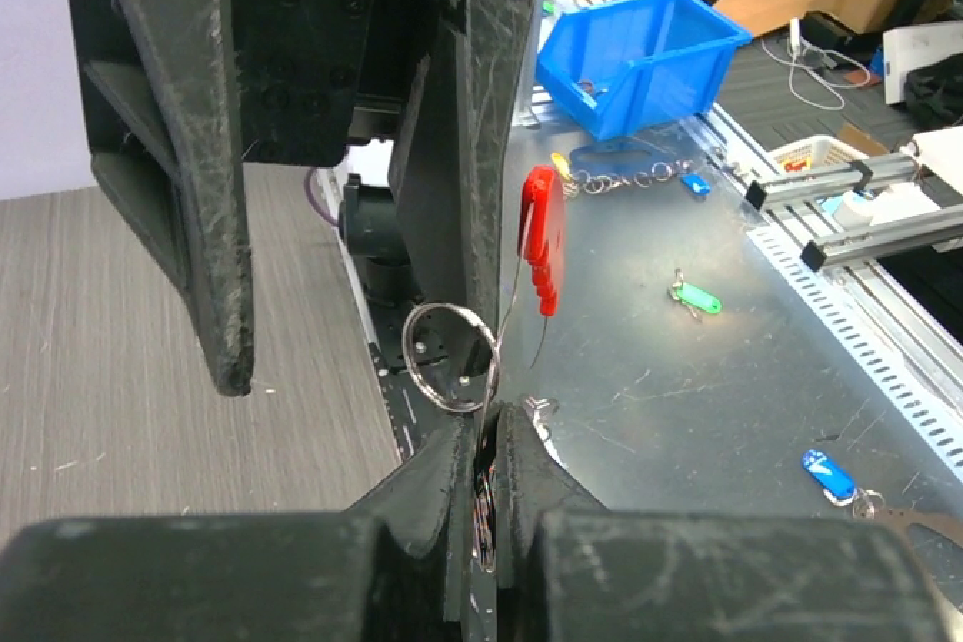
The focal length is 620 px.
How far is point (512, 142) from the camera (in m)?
0.830
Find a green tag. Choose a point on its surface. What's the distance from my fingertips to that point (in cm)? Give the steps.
Where the fingertips would meet: at (480, 414), depth ≈ 14.9 cm
Green tag: at (690, 293), depth ≈ 66.7 cm
Forward = object depth - fingertip depth = 66.7 - 14.9 = 51.8 cm
Right of the fingertips ≈ 21.8 cm
Down from the fingertips ≈ -6.8 cm
Total distance = √(forward² + right² + down²) = √(51.8² + 21.8² + (-6.8)²) = 56.6 cm
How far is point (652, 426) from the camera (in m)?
0.564
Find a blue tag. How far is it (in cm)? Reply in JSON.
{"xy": [822, 468], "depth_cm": 54.0}
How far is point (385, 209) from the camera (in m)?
0.524
